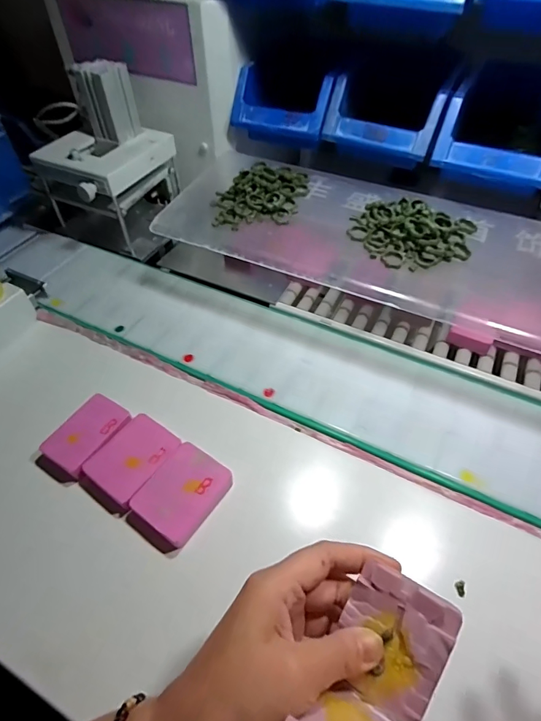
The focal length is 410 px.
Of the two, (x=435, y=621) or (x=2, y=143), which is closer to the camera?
(x=435, y=621)

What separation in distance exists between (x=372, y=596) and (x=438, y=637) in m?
0.036

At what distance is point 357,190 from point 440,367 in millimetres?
220

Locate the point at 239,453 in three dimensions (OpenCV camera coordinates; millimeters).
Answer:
(-59, 176, 780)

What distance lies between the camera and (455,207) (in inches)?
17.14

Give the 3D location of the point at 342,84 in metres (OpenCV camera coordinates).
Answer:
(0.081, -0.311, 0.465)

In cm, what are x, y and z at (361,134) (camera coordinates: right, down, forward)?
(10.2, -25.4, 46.5)

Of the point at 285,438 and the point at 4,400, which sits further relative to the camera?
the point at 285,438

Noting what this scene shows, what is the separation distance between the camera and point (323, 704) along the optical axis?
0.682ft

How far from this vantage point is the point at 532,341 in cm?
42.4

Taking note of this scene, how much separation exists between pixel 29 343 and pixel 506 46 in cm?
66.3

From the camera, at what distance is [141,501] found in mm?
331

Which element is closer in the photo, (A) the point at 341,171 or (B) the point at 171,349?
(B) the point at 171,349

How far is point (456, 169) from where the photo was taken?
0.443 metres

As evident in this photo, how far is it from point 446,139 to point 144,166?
13.80 inches

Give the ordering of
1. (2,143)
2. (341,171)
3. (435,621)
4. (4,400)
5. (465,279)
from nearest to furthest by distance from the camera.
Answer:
(435,621), (465,279), (4,400), (2,143), (341,171)

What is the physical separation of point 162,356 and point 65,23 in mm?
460

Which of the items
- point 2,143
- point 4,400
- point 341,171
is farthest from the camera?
point 341,171

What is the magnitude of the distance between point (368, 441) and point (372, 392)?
51 millimetres

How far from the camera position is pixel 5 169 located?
59.0 cm

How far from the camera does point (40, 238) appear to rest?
23.33 inches

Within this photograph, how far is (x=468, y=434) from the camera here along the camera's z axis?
1.215 feet

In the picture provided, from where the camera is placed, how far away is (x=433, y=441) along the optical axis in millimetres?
369
